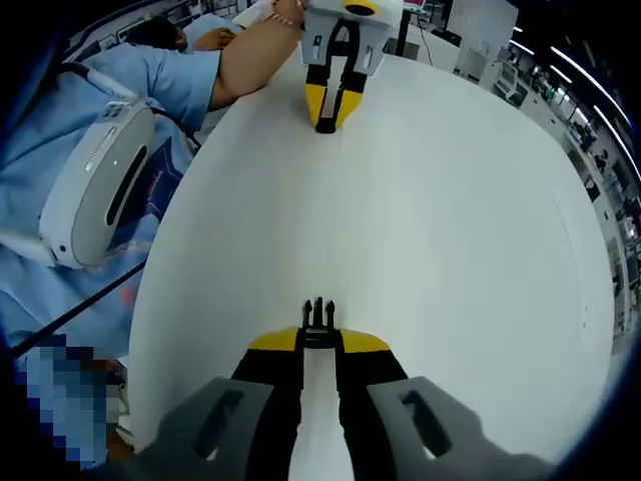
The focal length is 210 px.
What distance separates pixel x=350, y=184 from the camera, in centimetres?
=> around 17.5 centimetres
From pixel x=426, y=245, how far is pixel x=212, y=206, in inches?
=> around 7.1 inches
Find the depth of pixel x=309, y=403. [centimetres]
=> around 10.3 centimetres
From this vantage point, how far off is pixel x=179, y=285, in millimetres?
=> around 134 millimetres
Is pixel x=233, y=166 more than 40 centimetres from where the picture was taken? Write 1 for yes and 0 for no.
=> 0
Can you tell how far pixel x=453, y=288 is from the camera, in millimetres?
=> around 136 millimetres
